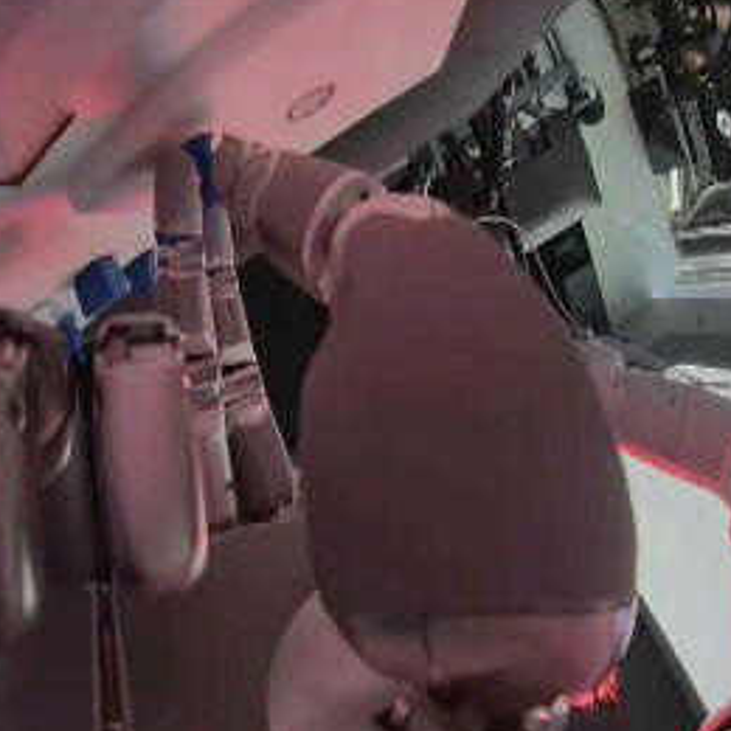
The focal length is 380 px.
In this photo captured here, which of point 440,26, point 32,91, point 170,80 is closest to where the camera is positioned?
point 32,91

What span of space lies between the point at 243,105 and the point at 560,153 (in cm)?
156.7

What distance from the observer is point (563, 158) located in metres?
1.307

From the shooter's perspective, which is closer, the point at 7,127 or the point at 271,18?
the point at 7,127

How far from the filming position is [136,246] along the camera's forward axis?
160 mm

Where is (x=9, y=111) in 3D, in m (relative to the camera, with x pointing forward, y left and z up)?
(0.033, 0.050, 0.028)

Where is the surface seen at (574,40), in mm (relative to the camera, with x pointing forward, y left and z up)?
(2298, -1732, 1922)

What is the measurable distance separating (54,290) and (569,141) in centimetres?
164.4

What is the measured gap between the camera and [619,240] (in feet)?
8.854

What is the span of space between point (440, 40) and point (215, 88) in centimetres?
13.7

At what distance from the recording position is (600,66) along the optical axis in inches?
91.26

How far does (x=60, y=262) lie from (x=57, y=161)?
2.85 inches

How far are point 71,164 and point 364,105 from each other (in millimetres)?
165

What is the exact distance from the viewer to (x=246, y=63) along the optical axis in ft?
0.283

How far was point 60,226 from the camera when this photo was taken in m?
0.098

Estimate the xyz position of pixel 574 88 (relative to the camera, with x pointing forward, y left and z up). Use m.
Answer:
(1.278, -0.902, 0.864)

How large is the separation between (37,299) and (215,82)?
0.133m

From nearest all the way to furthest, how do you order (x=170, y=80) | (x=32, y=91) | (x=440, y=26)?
(x=32, y=91)
(x=170, y=80)
(x=440, y=26)

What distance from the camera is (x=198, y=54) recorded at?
7.0cm

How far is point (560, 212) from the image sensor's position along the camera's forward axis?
1.354 metres

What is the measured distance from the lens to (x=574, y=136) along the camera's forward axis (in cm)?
128.1
